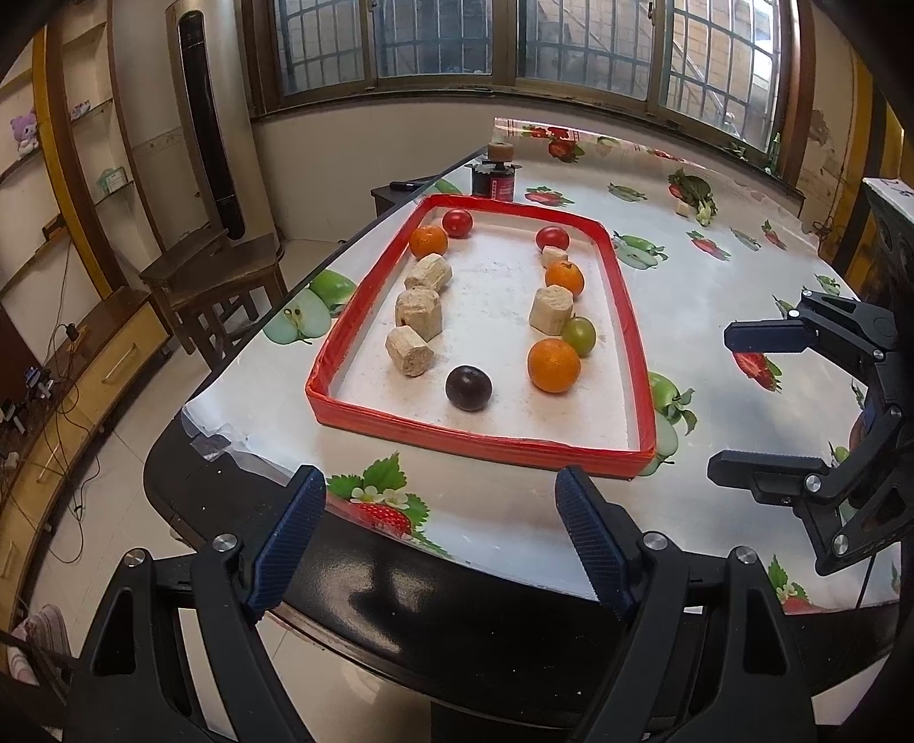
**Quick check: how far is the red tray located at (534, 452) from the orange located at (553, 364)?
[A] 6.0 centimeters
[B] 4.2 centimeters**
[A] 6.0 centimeters

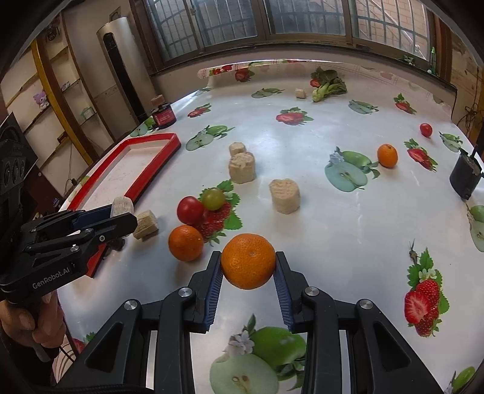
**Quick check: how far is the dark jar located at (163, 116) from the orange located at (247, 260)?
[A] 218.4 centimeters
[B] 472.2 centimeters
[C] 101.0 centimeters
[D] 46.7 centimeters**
[D] 46.7 centimeters

